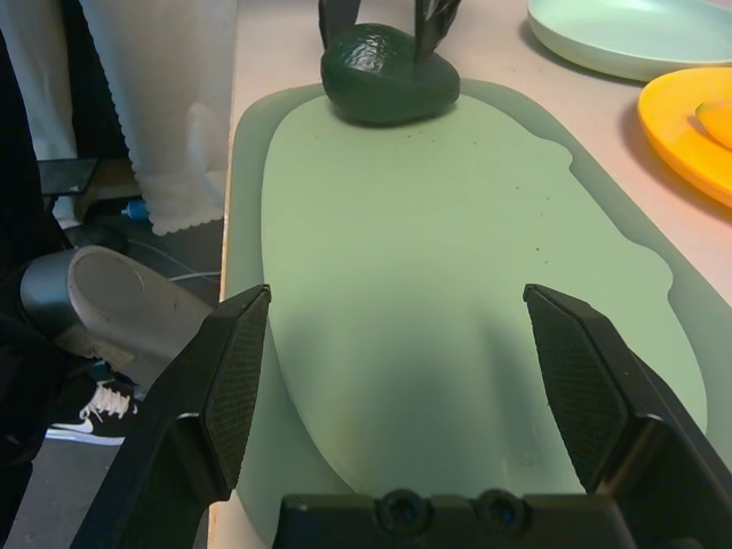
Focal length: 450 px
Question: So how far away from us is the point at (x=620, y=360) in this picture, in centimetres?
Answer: 8.7

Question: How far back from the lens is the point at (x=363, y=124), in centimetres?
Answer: 30.2

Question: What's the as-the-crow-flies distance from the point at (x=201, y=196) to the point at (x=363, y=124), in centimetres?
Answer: 109.7

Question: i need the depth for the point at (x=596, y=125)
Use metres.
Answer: 0.315

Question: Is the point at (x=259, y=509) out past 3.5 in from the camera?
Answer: Yes.

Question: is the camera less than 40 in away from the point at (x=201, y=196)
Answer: No.

